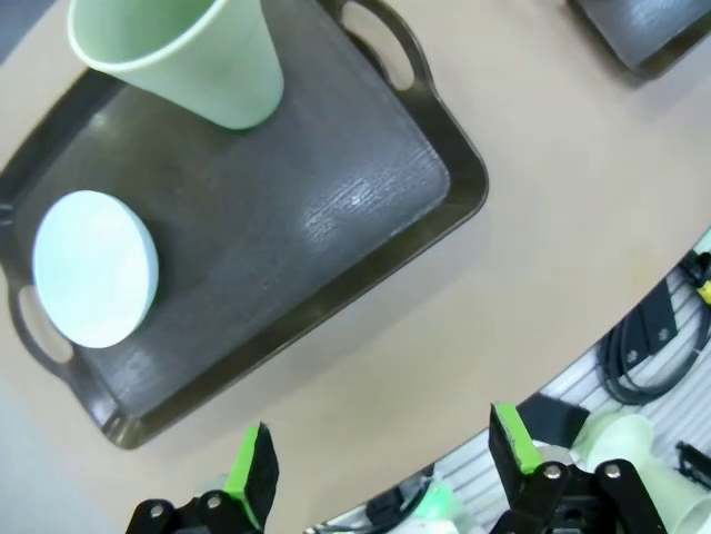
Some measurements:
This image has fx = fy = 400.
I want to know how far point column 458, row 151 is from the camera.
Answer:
~0.281 metres
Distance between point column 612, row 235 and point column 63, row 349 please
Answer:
~0.504 metres
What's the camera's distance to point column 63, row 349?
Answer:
~0.278 metres
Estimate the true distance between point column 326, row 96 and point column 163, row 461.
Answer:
~0.331 metres
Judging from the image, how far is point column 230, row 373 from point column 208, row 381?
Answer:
~0.020 metres
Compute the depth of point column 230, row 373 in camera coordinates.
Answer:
~0.289 metres
